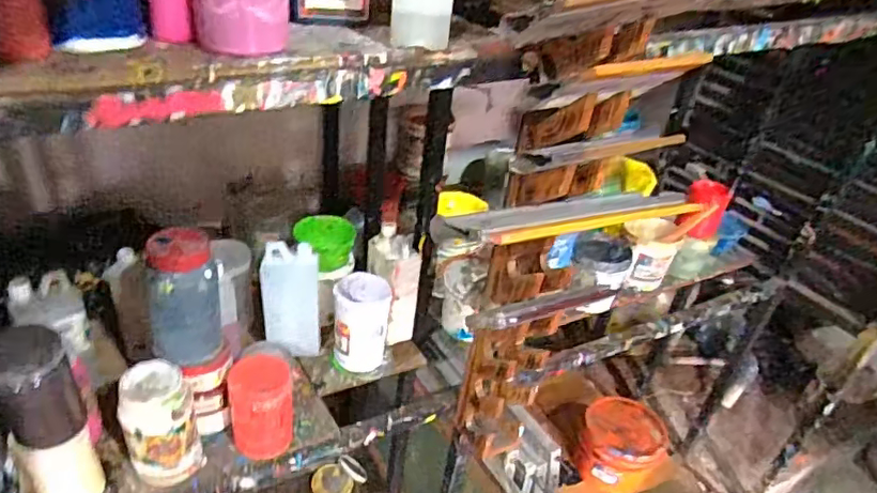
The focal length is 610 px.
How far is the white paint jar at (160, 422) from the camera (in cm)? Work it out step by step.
Opposite edges: (141, 361), (177, 483)
True size ≈ 17.9 cm
Apparent size = √((177 − 141)² + (483 − 361)²) = 127 px
Depth = focal length × true size / apparent size = 610 × 17.9 / 127 = 86.0 cm
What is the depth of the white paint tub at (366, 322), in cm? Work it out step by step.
Opposite edges: (362, 271), (362, 373)
True size ≈ 18.2 cm
Apparent size = 373 − 271 = 102 px
Depth = focal length × true size / apparent size = 610 × 18.2 / 102 = 108.8 cm
